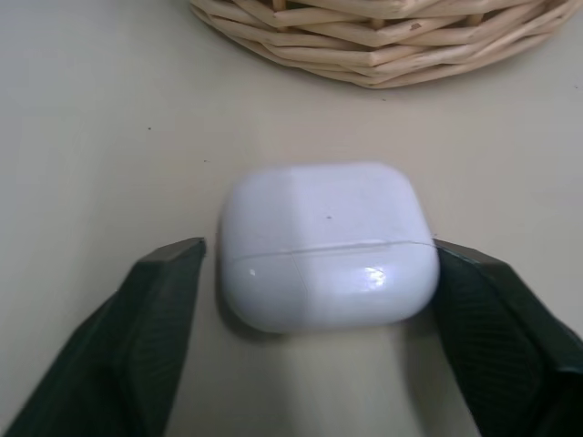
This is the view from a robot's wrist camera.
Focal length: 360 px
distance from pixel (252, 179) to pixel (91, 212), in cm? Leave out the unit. 5.4
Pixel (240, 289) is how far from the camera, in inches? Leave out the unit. 3.1
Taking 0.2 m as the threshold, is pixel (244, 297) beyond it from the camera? no
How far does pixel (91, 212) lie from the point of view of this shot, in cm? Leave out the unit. 11.0
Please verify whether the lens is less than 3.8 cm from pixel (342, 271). no
